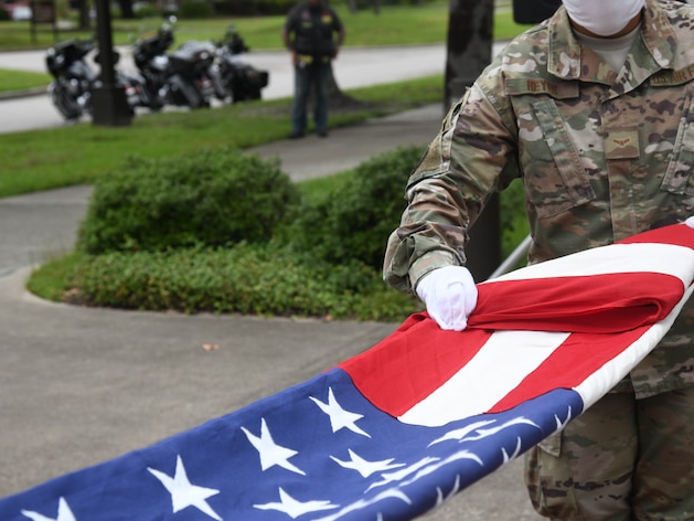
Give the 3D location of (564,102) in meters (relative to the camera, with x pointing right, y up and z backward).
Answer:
(0.51, 0.37, -2.79)

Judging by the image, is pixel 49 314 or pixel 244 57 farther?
pixel 244 57

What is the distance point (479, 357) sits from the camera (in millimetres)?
2576

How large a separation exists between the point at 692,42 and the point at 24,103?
72.7 feet

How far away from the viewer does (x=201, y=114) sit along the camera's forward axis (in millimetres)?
18146

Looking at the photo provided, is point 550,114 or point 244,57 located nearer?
point 550,114

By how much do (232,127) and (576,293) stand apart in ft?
45.0

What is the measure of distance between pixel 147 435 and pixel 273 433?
2.87 m

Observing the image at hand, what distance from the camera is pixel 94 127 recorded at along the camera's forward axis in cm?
1677

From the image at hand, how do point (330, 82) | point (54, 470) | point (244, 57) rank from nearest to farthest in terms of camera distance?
point (54, 470)
point (330, 82)
point (244, 57)

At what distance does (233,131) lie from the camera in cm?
1551

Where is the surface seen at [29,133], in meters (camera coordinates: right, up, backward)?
(-4.47, 1.79, -16.72)

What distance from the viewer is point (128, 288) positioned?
23.5 ft

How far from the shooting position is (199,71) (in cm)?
1964

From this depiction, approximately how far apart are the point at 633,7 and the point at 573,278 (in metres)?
0.64

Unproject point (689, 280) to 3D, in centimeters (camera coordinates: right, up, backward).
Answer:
(75, -4, -262)

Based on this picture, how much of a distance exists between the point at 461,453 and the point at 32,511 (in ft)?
2.36

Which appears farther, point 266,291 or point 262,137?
point 262,137

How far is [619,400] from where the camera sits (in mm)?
2855

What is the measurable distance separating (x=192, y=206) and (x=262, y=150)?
626cm

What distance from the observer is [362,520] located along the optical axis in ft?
5.73

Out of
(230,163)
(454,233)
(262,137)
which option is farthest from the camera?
(262,137)

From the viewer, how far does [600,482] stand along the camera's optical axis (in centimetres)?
288
